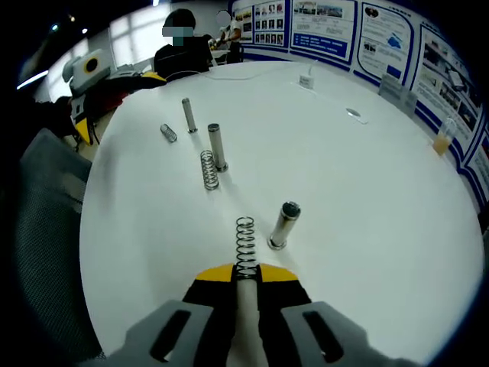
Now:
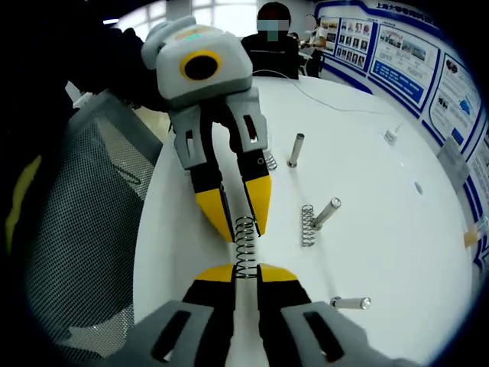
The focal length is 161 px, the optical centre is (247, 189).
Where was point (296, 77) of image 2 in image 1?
[206, 69]
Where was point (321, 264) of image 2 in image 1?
[234, 200]
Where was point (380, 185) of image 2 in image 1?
[296, 117]
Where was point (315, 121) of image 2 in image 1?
[219, 93]
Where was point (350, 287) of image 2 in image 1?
hidden
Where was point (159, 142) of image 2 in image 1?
[88, 162]
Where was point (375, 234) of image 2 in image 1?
[302, 155]
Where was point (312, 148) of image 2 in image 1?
[213, 112]
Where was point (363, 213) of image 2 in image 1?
[278, 142]
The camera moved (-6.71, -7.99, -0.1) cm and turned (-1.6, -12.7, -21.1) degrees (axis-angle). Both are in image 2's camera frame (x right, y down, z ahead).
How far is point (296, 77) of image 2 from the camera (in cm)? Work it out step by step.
Same point in image 1: (206, 69)
Lens distortion: too large to triangulate
Estimated depth ≈ 54.9 cm
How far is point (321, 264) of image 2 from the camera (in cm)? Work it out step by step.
Same point in image 1: (234, 200)
Lens distortion: too large to triangulate
Estimated depth ≈ 16.1 cm
